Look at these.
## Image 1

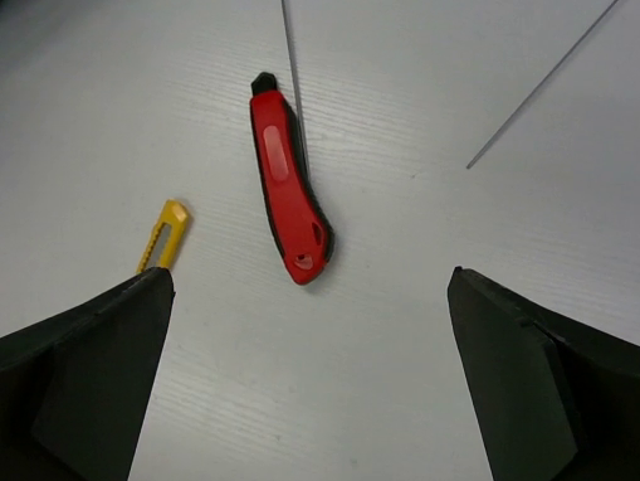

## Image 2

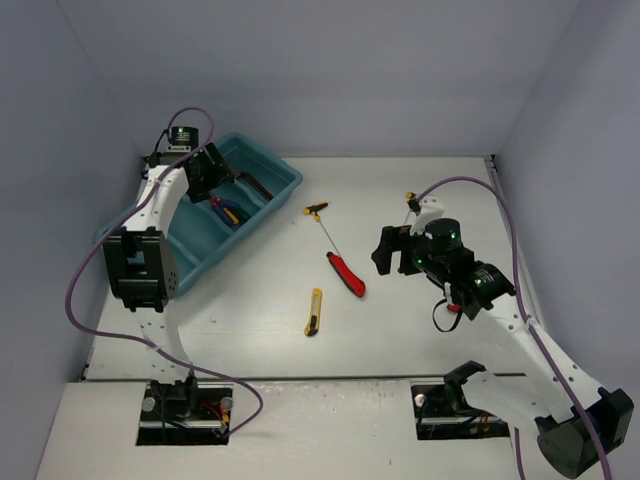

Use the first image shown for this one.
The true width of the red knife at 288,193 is 32 millimeters.
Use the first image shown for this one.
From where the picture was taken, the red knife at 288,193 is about 338 millimeters away.
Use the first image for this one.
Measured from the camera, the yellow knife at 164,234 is 373 millimeters away.
